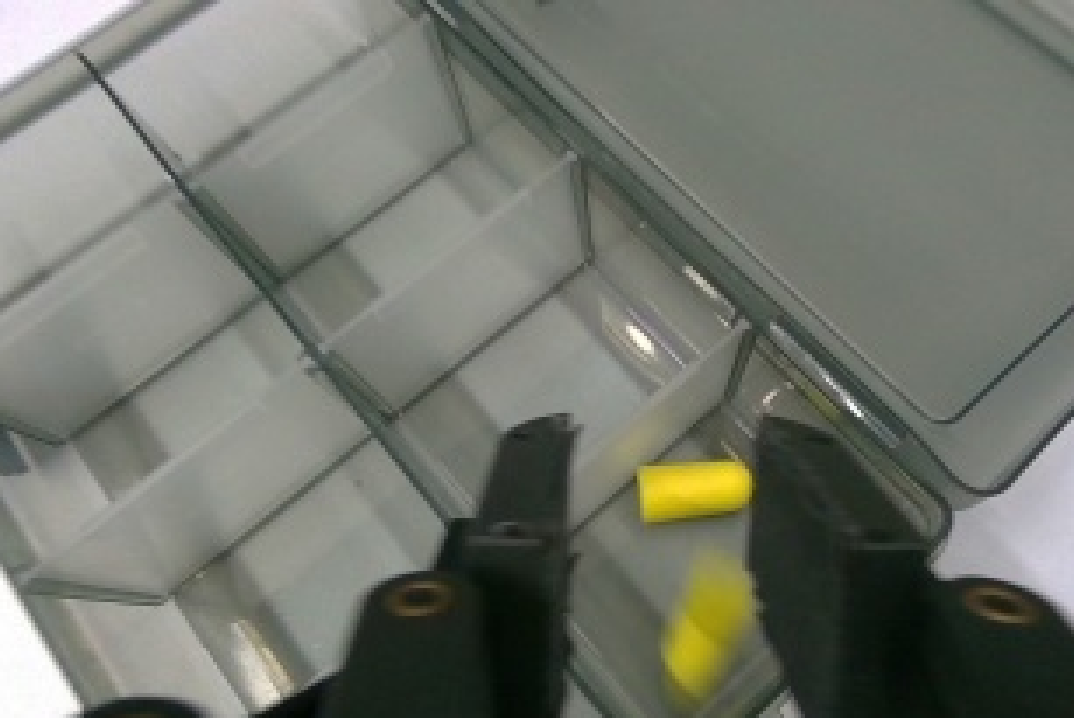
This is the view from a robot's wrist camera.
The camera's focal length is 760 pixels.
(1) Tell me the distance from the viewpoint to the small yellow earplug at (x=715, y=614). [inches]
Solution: 6.2 in
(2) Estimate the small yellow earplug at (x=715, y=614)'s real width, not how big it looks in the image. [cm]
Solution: 1.3 cm
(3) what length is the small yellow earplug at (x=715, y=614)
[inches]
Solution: 1.2 in
